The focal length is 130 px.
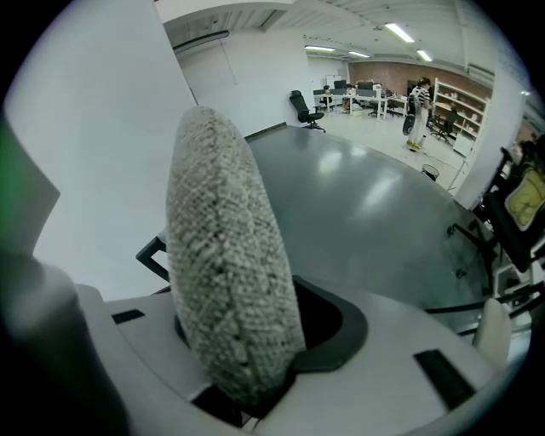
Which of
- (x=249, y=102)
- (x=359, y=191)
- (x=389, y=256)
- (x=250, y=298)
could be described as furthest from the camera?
(x=249, y=102)

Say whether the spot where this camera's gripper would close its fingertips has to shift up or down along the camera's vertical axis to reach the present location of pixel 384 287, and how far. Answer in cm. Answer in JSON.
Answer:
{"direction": "down", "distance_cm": 35.7}

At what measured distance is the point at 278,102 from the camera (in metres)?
2.30

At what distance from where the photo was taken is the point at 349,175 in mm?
1156

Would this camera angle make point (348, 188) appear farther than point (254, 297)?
Yes

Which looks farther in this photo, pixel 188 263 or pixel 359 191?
pixel 359 191

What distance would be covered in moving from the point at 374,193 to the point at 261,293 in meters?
1.27

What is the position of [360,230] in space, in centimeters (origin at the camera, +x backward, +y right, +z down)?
(-78.5, 60.0, 11.0)

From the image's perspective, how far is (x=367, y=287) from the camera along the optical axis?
22.13 inches

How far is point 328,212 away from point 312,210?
0.13m

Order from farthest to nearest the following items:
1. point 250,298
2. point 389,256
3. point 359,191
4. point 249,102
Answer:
point 249,102, point 359,191, point 389,256, point 250,298

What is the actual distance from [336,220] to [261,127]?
8.964 feet

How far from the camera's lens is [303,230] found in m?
0.90

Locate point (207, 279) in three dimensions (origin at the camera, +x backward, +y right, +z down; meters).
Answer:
(-0.065, -0.039, 0.038)

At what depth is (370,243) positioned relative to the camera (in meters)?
0.71

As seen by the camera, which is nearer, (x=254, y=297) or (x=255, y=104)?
(x=254, y=297)

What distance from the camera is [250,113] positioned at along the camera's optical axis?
2.28 metres

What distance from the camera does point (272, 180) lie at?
4.476ft

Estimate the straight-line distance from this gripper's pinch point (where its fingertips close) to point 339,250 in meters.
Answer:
0.78

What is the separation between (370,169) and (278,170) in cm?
105.4

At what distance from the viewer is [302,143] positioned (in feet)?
6.09

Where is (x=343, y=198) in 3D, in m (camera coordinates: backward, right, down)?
(-0.995, 0.586, -0.132)

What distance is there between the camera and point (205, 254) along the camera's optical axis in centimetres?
6.7

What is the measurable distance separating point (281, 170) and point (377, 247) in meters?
1.22

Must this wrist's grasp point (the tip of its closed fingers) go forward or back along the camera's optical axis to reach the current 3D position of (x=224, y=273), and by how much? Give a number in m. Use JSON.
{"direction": "back", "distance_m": 0.041}

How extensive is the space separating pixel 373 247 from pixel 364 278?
0.698 feet

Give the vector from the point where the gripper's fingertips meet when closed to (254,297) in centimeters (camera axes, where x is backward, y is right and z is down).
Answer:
(4.0, -0.5, -0.4)
